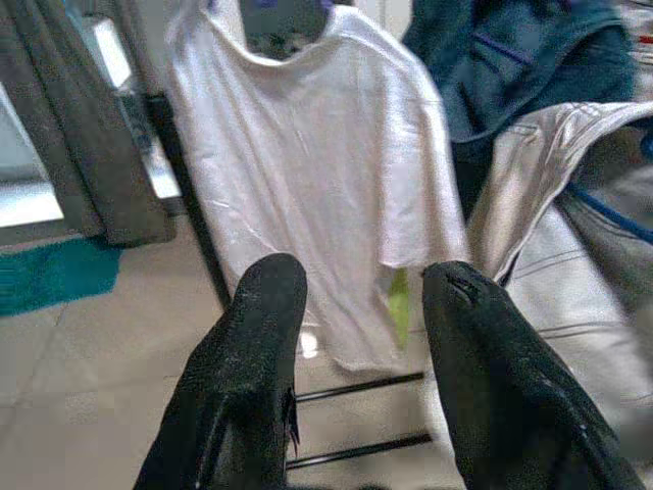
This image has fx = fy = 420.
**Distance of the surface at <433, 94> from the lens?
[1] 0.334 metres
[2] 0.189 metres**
1

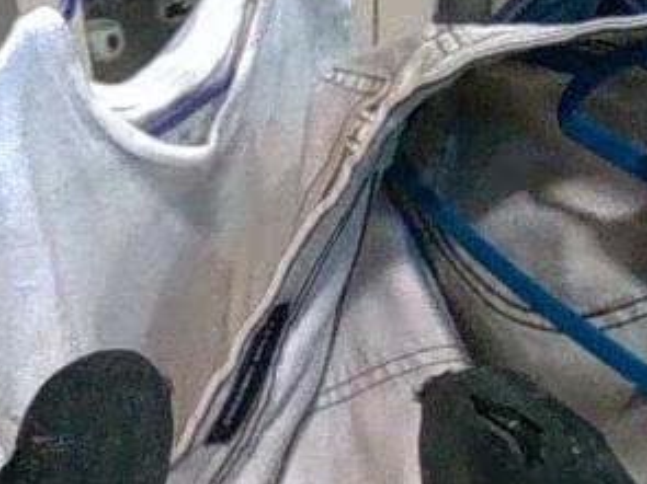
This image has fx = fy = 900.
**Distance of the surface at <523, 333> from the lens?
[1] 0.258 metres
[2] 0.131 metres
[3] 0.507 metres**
1

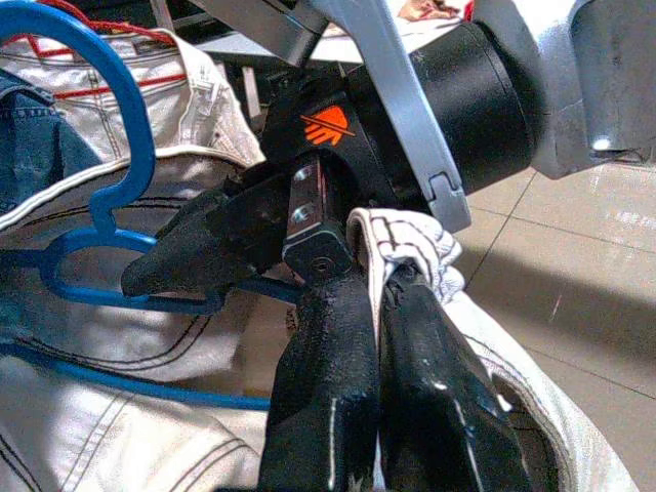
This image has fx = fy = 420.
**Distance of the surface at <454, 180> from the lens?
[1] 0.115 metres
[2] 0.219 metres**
1

